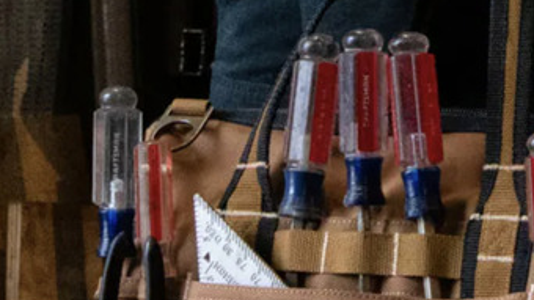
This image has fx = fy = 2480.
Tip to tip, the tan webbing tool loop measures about 0.11 metres.
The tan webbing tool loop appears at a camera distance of 1.47 metres.
